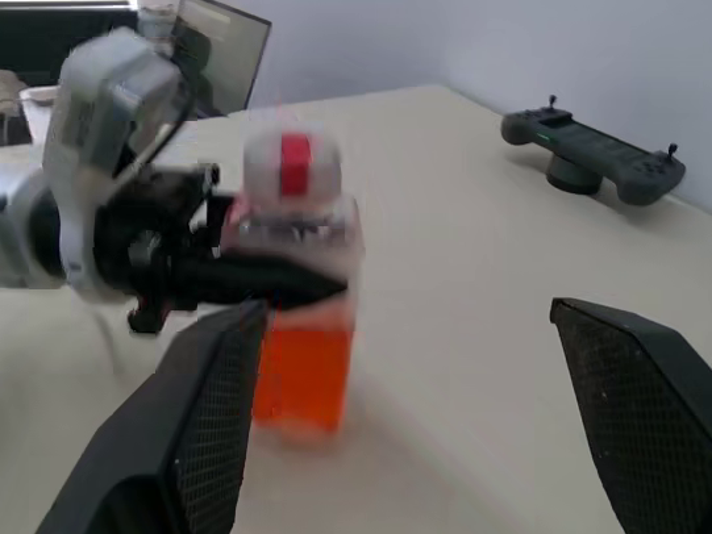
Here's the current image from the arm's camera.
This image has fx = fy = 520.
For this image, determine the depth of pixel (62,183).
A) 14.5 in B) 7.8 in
B
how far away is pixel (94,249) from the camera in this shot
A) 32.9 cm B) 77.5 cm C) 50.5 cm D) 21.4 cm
D
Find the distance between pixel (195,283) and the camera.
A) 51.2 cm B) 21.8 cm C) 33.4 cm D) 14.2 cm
B
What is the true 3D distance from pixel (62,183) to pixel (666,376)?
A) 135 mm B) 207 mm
B
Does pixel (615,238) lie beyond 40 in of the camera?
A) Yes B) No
B
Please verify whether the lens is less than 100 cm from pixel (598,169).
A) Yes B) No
A
